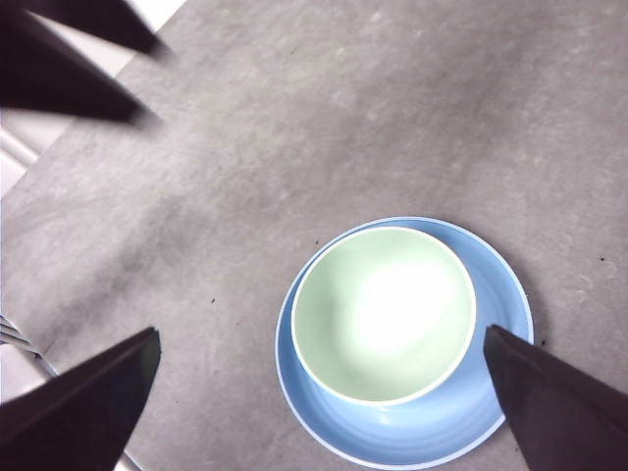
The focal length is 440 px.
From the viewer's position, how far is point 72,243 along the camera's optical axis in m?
0.579

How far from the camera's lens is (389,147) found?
1.538ft

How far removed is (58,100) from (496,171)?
0.366 metres

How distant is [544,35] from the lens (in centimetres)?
46.8

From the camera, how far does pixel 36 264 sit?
58.4 centimetres

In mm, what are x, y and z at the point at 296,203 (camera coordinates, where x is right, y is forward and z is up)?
(-27, 475, 33)

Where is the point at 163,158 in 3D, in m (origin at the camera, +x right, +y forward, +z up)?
(-0.215, 0.603, 0.103)

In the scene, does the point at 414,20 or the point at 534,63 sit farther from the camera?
the point at 414,20

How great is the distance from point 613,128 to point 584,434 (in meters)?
0.391

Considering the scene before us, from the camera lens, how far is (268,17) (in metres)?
0.689

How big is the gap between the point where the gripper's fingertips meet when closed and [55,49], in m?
0.113

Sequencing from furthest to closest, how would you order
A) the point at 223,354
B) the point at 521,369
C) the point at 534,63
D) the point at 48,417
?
the point at 534,63
the point at 223,354
the point at 521,369
the point at 48,417

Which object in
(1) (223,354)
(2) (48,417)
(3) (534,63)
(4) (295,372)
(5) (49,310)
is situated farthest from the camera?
(5) (49,310)

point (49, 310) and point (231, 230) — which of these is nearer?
point (231, 230)

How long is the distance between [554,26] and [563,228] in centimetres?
24.8

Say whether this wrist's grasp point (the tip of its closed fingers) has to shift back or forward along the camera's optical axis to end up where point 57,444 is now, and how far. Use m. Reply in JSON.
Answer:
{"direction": "back", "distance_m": 0.041}

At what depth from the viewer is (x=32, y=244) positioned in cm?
60.9

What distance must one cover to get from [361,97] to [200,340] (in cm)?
32.6

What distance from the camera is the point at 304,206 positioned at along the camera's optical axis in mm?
469

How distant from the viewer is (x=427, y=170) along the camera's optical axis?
0.436 metres

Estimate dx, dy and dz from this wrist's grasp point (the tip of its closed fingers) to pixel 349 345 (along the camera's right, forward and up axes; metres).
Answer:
(0.022, 0.242, -0.063)

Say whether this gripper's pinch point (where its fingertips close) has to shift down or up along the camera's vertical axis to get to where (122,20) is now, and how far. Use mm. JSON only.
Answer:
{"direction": "up", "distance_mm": 107}

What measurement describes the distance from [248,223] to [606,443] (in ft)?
1.419

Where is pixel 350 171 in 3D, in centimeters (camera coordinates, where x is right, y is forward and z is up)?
(3.1, 47.2, 6.7)

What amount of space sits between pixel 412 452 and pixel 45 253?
0.528 metres

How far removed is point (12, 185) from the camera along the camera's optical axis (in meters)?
0.713

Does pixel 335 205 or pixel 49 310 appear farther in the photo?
pixel 49 310
